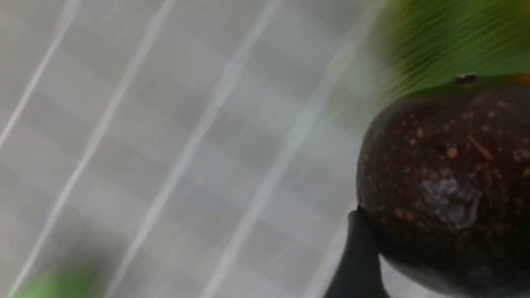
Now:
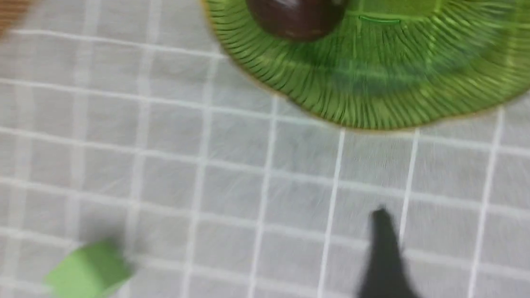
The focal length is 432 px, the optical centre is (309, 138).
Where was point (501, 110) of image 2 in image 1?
out of view
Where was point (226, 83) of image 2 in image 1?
[331, 105]
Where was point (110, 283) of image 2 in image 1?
out of view
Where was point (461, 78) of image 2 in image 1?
out of view
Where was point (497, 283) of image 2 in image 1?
out of view
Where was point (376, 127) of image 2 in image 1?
out of view
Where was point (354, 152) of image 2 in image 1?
hidden
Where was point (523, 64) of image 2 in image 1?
out of view
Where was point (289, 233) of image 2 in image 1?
out of view
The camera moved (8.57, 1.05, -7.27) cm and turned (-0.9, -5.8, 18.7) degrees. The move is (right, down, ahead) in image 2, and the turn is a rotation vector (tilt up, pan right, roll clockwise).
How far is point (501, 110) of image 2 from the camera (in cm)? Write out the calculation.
In image 1: out of view, so can't triangulate
Depth by eye ≈ 27.2 cm
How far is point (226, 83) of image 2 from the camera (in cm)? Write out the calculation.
In image 1: (331, 105)
Lens distortion: small
Without the rotation = (331, 105) rotated by (0.9, 5.8, -18.7) degrees = (361, 85)
Disparity in x = 361 − 226 = 135 px
Pixels from centre = 361 − 309 = 52 px
Depth = (focal length × move right − pixels from centre × move ahead) / disparity = (432 × 8.57 − 52 × (-7.27)) / 135 = (3702.24 − (-378.04)) / 135 = 4080.28 / 135 = 30.2 cm
